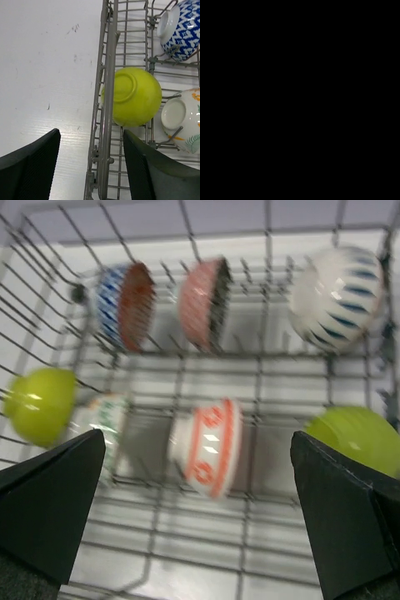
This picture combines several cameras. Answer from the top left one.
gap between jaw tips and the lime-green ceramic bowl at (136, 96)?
0.156 m
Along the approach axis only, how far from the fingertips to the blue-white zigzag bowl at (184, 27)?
0.231 m
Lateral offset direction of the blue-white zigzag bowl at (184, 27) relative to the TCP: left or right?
right
